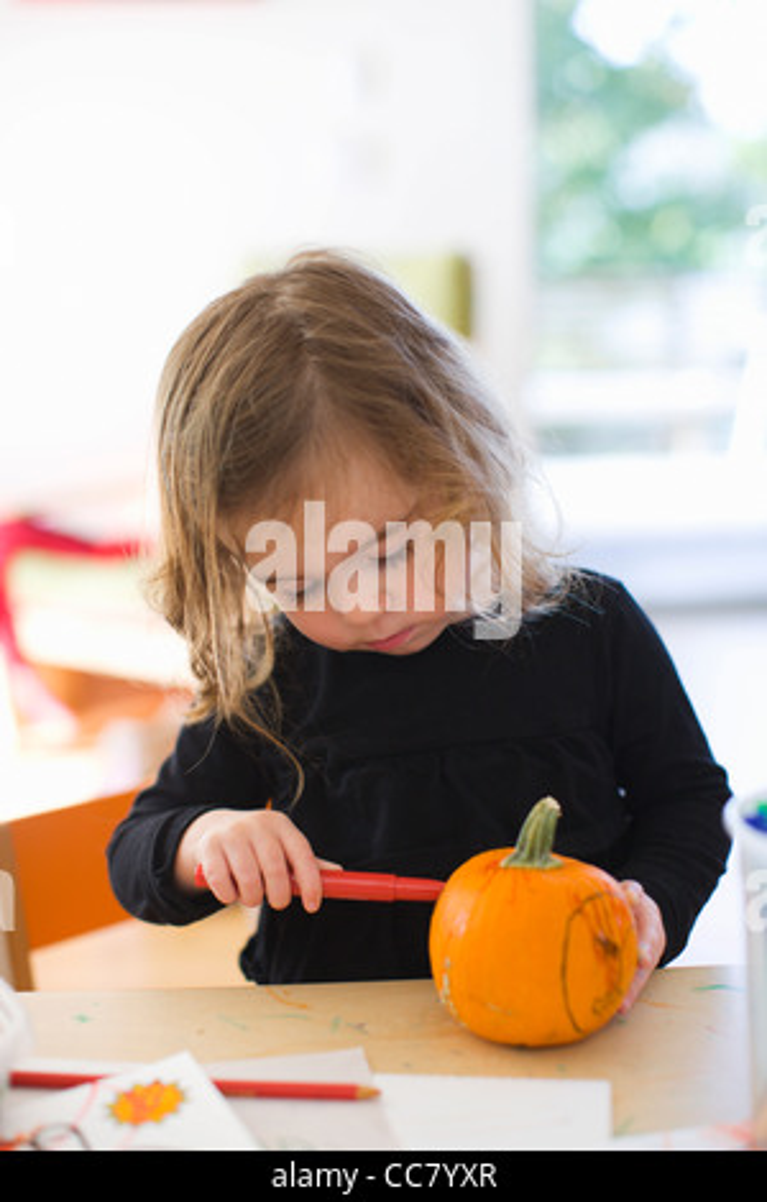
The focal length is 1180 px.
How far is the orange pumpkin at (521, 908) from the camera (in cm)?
50.5
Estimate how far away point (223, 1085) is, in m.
0.477
